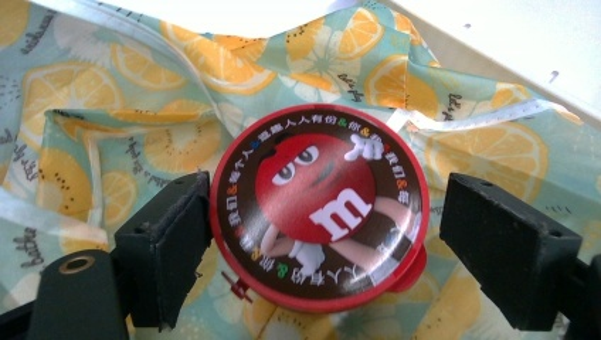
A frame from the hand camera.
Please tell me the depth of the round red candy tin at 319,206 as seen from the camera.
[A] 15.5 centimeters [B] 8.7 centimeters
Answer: [B]
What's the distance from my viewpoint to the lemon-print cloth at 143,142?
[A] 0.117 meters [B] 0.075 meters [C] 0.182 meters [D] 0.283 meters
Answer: [C]
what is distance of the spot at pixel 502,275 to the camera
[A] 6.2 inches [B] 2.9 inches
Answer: [B]
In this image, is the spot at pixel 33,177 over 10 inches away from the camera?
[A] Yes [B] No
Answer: [B]
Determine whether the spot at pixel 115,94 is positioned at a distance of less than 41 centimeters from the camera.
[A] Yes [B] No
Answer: [A]
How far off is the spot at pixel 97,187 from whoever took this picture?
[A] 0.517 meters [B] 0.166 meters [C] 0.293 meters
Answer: [B]
